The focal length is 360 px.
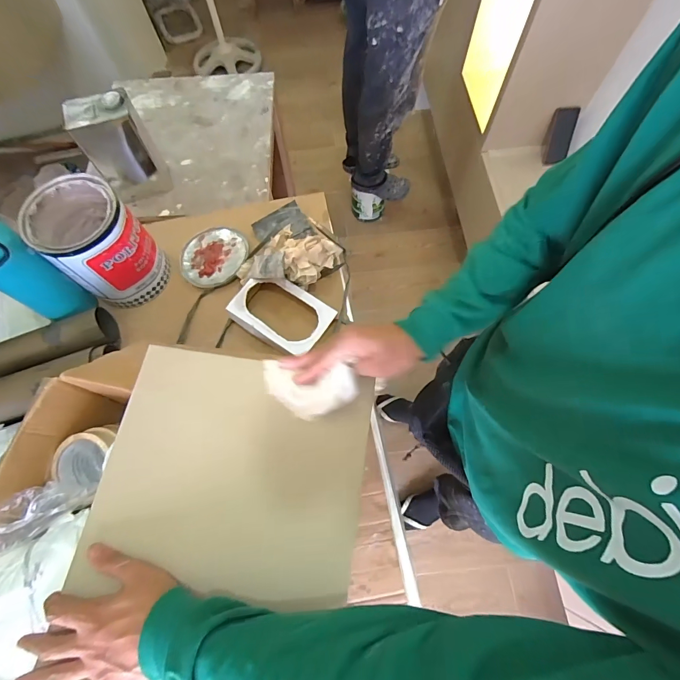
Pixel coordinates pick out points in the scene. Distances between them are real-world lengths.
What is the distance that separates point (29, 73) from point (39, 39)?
134mm

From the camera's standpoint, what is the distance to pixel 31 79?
4.843 feet

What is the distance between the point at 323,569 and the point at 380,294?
1.27 meters

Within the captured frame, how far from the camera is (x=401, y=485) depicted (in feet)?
4.38

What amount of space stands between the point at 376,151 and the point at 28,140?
76.00 inches

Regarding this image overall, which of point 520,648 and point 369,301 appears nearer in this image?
point 520,648

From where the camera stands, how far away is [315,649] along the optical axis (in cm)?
28.0

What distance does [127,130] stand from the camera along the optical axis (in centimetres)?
103.2

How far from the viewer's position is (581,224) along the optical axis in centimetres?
33.0

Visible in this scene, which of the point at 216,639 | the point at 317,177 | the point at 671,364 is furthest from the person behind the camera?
the point at 317,177

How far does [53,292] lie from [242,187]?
573 millimetres

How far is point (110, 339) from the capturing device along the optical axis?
700 millimetres

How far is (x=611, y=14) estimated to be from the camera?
981 mm

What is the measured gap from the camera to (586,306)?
0.27 metres

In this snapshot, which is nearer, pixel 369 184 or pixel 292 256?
pixel 292 256

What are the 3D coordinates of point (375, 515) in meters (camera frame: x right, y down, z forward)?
(0.058, 0.293, 0.605)

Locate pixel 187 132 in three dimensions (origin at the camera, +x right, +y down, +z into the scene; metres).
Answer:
(-0.490, -0.669, 1.159)

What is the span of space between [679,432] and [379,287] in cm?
140.9

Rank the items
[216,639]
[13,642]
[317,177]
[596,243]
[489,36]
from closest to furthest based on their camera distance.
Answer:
[596,243] < [216,639] < [13,642] < [489,36] < [317,177]

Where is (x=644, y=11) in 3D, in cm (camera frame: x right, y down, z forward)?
(82.4, -89.0, 97.7)

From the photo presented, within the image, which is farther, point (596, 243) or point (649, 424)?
point (596, 243)

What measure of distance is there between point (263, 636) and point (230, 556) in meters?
0.12

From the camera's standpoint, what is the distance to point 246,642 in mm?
296
